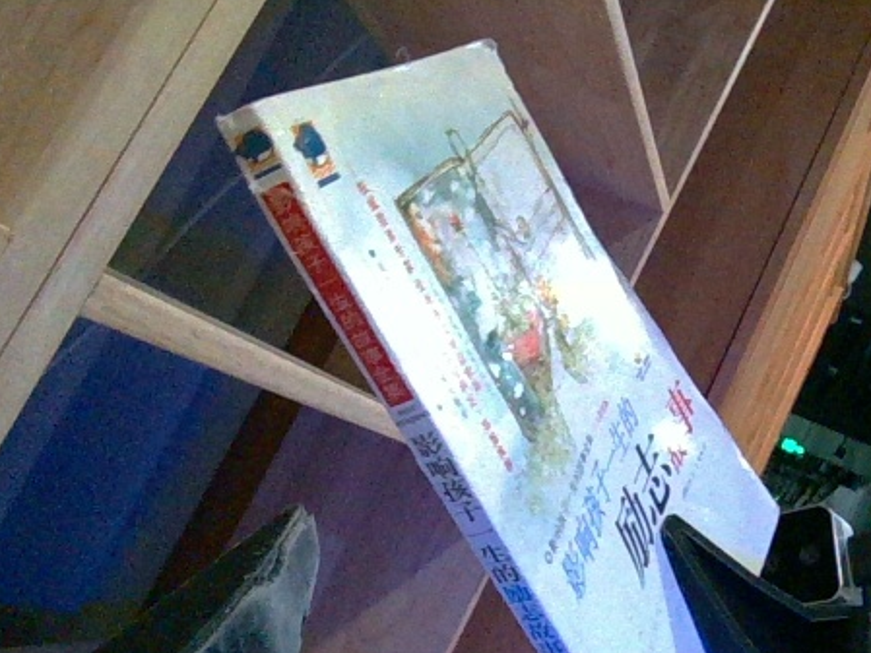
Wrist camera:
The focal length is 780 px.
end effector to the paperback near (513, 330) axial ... 13 cm
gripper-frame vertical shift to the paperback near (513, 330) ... down 3 cm
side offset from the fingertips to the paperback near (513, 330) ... left 2 cm
